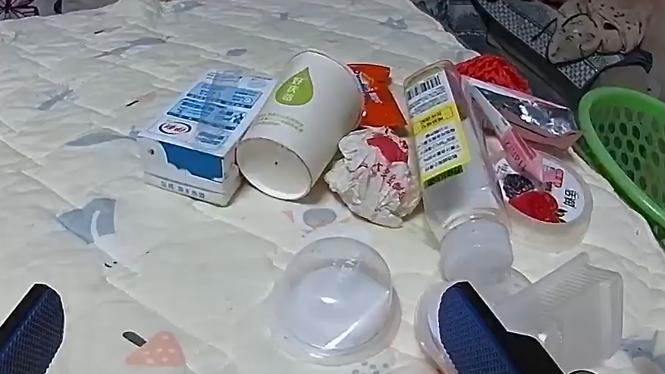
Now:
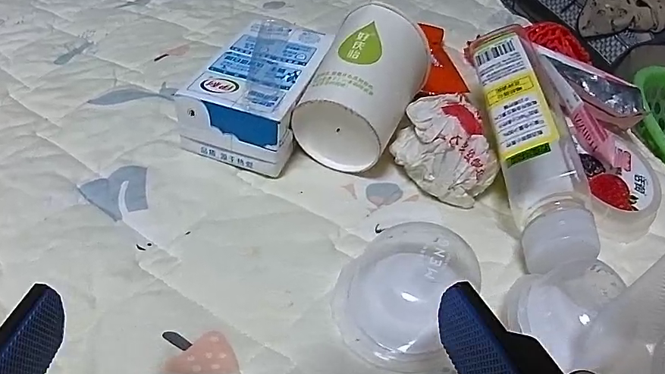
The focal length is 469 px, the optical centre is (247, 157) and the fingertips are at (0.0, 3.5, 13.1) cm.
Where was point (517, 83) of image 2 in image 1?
[439, 113]
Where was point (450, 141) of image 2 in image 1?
[372, 168]
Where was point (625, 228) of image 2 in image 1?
[556, 239]
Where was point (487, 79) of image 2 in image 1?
[414, 111]
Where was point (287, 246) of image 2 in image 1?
[230, 262]
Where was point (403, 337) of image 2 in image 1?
[326, 336]
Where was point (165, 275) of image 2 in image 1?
[127, 287]
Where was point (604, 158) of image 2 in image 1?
[533, 176]
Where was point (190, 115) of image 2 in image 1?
[150, 154]
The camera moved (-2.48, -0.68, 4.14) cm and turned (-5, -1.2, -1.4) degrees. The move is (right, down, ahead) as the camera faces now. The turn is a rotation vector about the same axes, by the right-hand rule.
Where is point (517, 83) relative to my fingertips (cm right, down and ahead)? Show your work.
In image 1: (439, 113)
Lens distortion: too large to triangulate
Depth by eye: about 23.3 cm
Right of the camera: about 15.4 cm
Down from the camera: about -4.2 cm
From the fingertips = (right, down, depth) - fingertips = (15.4, -4.2, 23.3) - (0.0, 3.5, 13.1) = (15.4, -7.7, 10.2) cm
Between the fingers? no
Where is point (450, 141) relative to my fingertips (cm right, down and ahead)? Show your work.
In image 1: (372, 168)
Lens distortion: too large to triangulate
Depth by eye: about 22.1 cm
Right of the camera: about 10.3 cm
Down from the camera: about -0.8 cm
From the fingertips = (right, down, depth) - fingertips = (10.3, -0.8, 22.1) - (0.0, 3.5, 13.1) = (10.3, -4.3, 9.0) cm
Between the fingers? no
